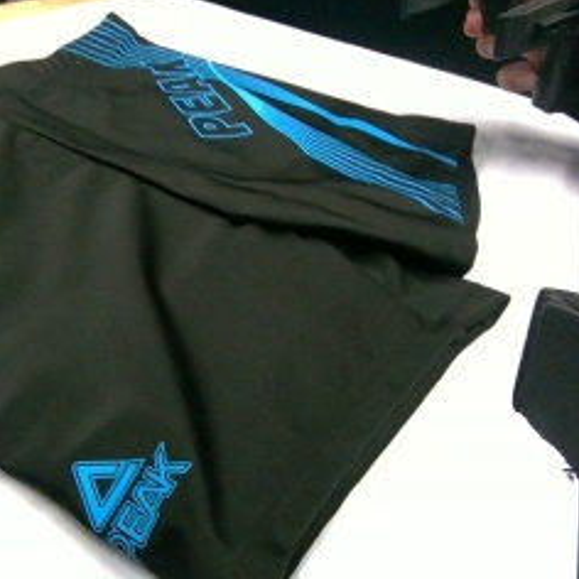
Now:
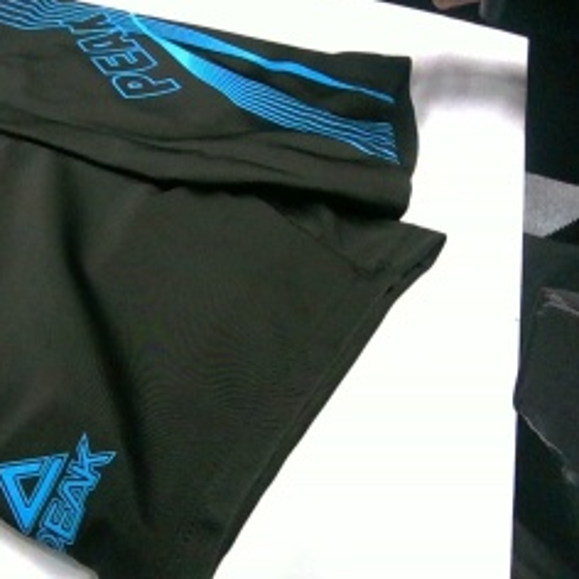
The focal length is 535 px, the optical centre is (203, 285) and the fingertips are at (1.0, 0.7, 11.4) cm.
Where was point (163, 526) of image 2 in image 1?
[231, 541]
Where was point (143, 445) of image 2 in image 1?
[215, 460]
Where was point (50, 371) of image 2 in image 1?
[129, 380]
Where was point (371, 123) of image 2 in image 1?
[436, 184]
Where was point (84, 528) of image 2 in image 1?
[157, 533]
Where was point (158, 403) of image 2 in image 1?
[229, 422]
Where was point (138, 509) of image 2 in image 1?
[210, 521]
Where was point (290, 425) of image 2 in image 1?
[354, 461]
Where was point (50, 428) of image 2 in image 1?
[127, 433]
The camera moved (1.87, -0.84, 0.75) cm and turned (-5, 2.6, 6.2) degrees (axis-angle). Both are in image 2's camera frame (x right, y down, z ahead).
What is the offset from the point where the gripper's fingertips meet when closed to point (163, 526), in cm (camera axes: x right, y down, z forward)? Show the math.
Match in image 1: (231, 541)
Lens distortion: small
With the camera's turn undone = (231, 541) rotated by (5, -2.6, -6.2) degrees = (230, 482)
Shift in x = 230 - 163 = 67 px
Pixels from centre = 230 - 203 = 27 px
Depth = (focal length × move right - pixels from centre × move ahead) / shift = (535 × 1.87 - 27 × 0.75) / 67 = (1000.45 - 20.25) / 67 = 980.2 / 67 = 14.6 cm
Right of the camera = (x - centre x) × depth / focal length = (163 - 203) × 14.6 / 535 = -1.1 cm
Down from the camera = (y - centre y) × depth / focal length = (526 - 285) × 14.6 / 535 = 6.6 cm
From the fingertips = (right, down, depth) - fingertips = (-1.1, 6.6, 14.6) - (1.0, 0.7, 11.4) = (-2.1, 5.9, 3.2) cm
Between the fingers? no
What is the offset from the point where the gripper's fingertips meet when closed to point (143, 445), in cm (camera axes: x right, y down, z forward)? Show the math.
Match in image 1: (215, 460)
Lens distortion: small
With the camera's turn undone = (215, 460) rotated by (5, -2.6, -6.2) degrees = (207, 409)
Shift in x = 207 - 143 = 64 px
Pixels from centre = 207 - 203 = 4 px
Depth = (focal length × move right - pixels from centre × move ahead) / shift = (535 × 1.87 - 4 × 0.75) / 64 = (1000.45 - 3) / 64 = 997.45 / 64 = 15.6 cm
Right of the camera = (x - centre x) × depth / focal length = (143 - 203) × 15.6 / 535 = -1.7 cm
Down from the camera = (y - centre y) × depth / focal length = (445 - 285) × 15.6 / 535 = 4.7 cm
From the fingertips = (right, down, depth) - fingertips = (-1.7, 4.7, 15.6) - (1.0, 0.7, 11.4) = (-2.7, 4.0, 4.2) cm
Between the fingers? no
